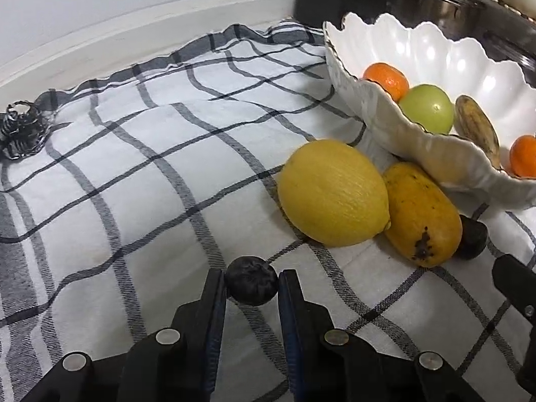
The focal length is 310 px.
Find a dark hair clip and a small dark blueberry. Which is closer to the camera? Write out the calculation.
Dark hair clip: at (20, 129), depth: about 22.8 cm
Small dark blueberry: at (253, 286), depth: about 11.6 cm
Depths: 11.6 < 22.8
Answer: small dark blueberry
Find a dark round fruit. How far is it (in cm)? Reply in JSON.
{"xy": [472, 238], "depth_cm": 15.5}
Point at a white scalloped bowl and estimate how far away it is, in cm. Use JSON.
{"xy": [433, 58], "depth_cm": 30.4}
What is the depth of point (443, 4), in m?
0.411
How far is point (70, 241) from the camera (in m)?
0.177
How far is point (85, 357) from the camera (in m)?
0.063
